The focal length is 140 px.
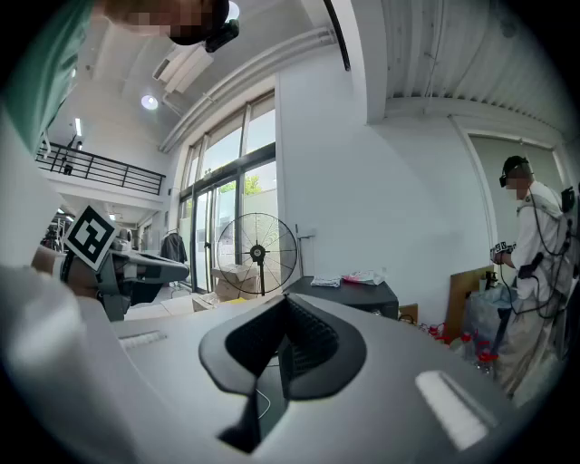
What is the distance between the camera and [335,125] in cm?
127.1

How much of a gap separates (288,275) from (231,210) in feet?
4.905

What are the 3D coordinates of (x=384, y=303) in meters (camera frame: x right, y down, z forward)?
(0.388, 0.303, 0.436)

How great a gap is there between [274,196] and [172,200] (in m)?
3.004

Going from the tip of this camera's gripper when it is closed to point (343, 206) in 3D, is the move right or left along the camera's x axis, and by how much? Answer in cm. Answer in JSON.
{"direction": "right", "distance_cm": 53.2}

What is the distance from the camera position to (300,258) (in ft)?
4.355

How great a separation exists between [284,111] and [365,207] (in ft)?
5.594

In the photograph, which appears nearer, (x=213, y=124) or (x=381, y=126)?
(x=381, y=126)

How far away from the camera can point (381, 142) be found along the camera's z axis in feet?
3.489

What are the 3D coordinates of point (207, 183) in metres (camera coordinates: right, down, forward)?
(-1.617, -0.891, 2.510)

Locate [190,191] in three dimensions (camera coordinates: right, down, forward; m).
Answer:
(-2.286, -0.841, 2.812)

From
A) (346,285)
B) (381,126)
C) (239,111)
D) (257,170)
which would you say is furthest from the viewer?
(239,111)

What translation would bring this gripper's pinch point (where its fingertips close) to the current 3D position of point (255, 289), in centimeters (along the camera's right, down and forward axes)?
(-37.8, 70.0, 143.6)

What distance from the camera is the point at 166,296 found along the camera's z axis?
6.739 ft

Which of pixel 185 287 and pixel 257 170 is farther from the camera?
pixel 185 287

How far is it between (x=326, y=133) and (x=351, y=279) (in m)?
1.462

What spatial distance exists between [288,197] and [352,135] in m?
0.957

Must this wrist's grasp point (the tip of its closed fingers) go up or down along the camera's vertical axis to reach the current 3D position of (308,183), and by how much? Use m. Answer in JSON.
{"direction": "up", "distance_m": 0.506}

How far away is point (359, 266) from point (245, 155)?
2.284 m

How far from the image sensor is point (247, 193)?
2.097 metres

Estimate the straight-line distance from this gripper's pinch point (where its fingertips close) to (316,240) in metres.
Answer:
1.229

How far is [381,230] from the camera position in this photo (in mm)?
1048

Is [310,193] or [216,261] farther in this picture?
[216,261]

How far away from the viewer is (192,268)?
2573 mm

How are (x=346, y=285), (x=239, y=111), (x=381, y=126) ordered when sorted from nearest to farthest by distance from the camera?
(x=346, y=285) → (x=381, y=126) → (x=239, y=111)

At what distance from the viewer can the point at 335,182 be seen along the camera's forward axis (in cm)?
125.0

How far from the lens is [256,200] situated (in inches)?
79.03
